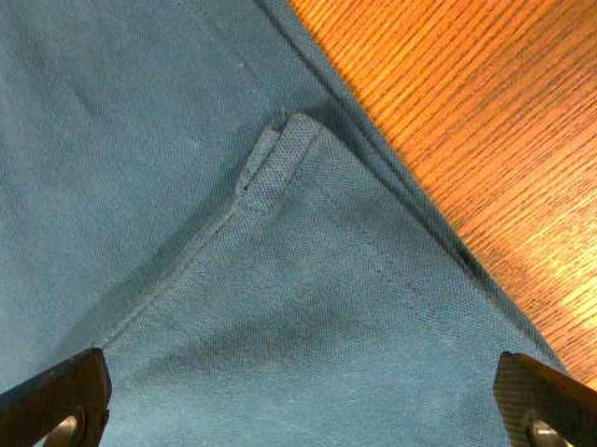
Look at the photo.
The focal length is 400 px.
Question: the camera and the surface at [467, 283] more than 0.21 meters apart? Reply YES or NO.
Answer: NO

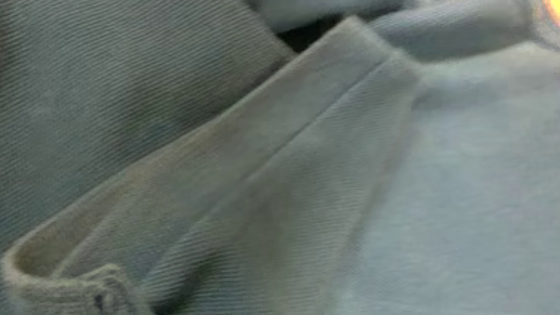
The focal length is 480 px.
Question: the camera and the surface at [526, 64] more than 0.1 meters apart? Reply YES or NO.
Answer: YES

